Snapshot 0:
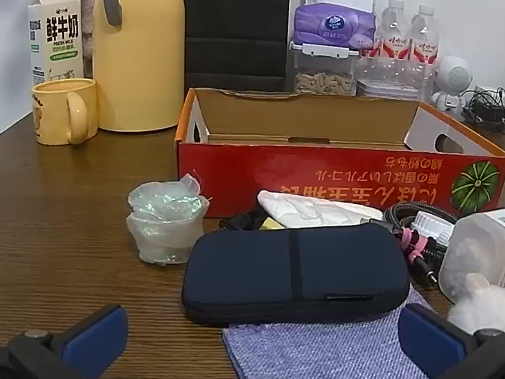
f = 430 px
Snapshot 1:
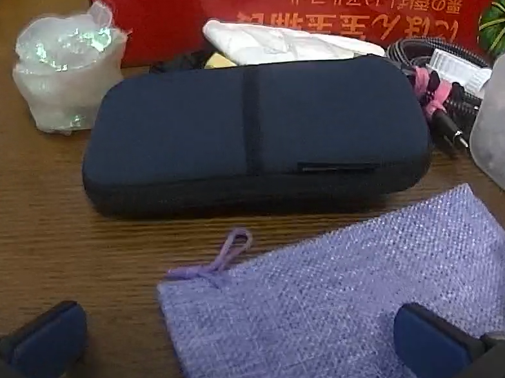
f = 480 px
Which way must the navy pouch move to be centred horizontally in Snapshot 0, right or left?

left

